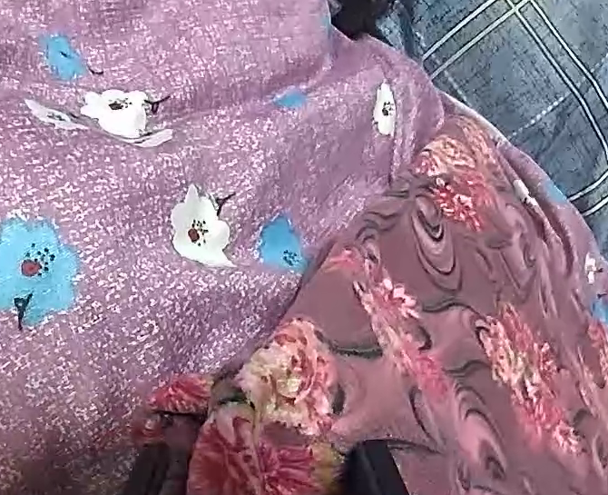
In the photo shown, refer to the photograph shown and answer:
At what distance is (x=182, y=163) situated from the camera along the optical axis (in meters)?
0.176

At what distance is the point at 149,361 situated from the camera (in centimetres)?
13.9

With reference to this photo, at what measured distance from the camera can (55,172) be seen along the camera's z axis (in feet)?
0.462

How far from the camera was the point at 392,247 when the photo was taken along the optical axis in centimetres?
21.4

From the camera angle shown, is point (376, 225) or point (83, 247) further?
point (376, 225)

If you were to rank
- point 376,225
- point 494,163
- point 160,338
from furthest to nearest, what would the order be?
point 494,163 > point 376,225 > point 160,338

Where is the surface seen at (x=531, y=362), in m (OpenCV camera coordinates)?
(0.102, 0.049, 0.230)

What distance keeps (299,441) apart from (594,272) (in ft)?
1.191

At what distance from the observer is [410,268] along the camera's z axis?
214 millimetres

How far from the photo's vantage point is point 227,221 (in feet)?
0.606

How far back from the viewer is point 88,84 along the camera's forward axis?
0.192m

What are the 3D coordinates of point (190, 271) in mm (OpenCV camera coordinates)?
(-33, 7, 159)

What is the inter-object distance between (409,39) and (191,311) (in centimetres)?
35.3

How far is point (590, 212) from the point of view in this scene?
1.400 ft

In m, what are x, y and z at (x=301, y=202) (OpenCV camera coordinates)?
(-0.001, -0.018, 0.224)

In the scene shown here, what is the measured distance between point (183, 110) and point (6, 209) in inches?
3.85

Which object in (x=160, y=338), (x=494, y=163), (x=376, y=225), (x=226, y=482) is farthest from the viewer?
(x=494, y=163)

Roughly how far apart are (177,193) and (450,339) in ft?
0.364

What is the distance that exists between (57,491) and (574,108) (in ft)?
1.440

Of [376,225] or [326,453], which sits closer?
[326,453]

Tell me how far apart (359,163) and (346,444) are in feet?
0.584

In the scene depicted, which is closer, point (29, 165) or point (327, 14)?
point (29, 165)

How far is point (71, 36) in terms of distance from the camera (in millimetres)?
192
